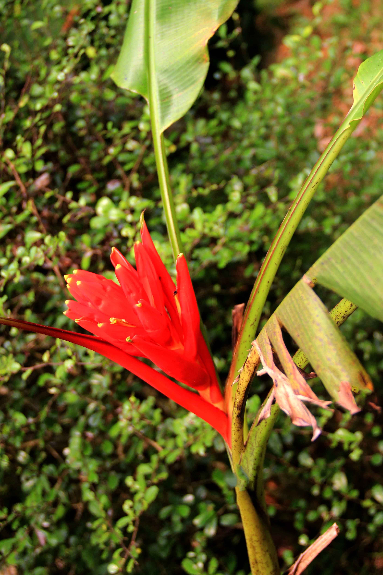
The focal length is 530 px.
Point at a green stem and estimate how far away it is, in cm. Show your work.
Pixel: (282, 246)
Endpoints: (227, 380), (344, 120)
Size in the image = √((344 - 227)² + (380 - 120)²) = 285 px
Actual size ≈ 30.0 cm
Distance from the camera = focal length × actual size / size in the image = 530 × 30.0 / 285 = 55.8 cm
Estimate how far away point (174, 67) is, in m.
0.762
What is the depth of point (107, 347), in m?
0.525
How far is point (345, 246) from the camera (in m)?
0.459
